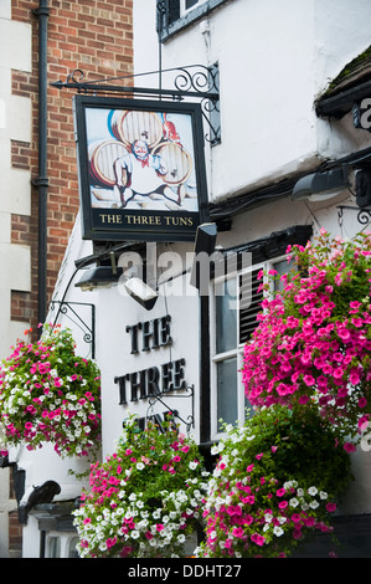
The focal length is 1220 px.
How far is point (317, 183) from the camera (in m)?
7.973
